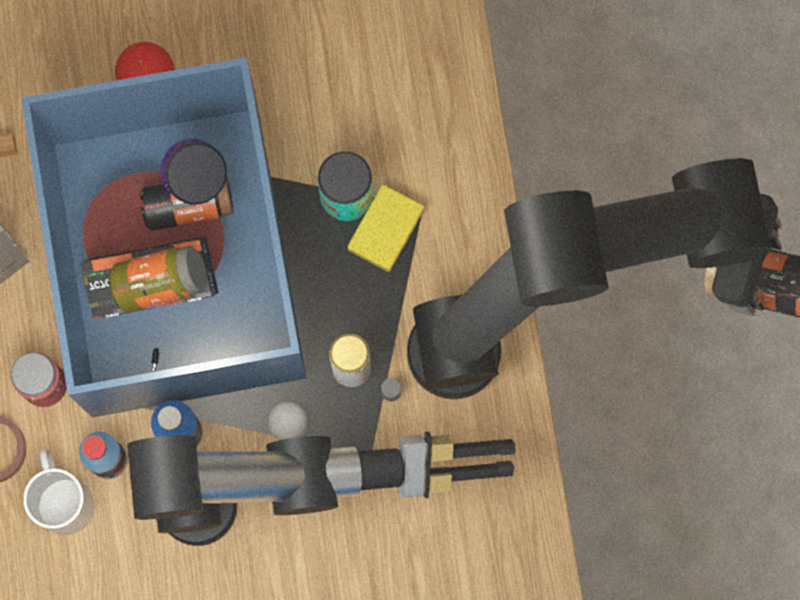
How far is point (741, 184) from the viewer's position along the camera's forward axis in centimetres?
252.4

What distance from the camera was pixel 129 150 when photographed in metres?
3.06

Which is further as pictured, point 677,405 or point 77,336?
point 677,405

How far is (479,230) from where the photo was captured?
9.993 ft

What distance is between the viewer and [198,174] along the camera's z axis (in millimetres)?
2889

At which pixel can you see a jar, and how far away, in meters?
(178, 212), 2.937 meters

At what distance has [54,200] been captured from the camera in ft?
9.64

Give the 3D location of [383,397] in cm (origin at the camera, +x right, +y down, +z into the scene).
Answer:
(-2.3, 13.4, 299.6)

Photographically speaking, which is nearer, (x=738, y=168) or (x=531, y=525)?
(x=738, y=168)

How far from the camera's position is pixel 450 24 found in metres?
3.10

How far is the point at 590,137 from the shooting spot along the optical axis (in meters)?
3.84

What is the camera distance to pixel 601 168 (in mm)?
3832

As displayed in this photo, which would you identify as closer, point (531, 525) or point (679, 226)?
point (679, 226)

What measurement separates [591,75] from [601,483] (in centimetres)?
72.5

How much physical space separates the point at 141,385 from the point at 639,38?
4.691ft

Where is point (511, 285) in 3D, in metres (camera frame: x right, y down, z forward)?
(0.127, -0.017, 2.486)

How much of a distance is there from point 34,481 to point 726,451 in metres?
1.35

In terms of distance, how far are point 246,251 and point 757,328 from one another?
1124mm
